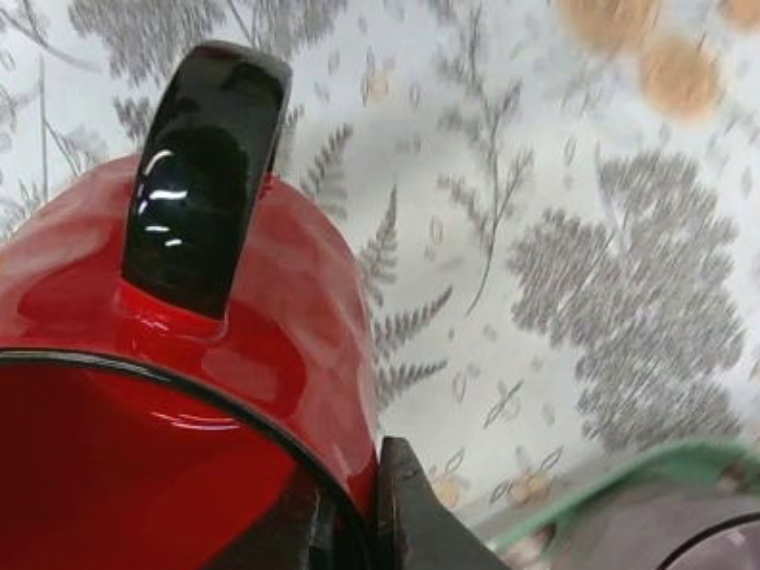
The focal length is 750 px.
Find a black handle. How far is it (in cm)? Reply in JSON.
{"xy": [204, 179], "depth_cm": 8.8}
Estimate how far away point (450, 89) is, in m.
0.284
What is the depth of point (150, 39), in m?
0.282
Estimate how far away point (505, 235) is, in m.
0.285
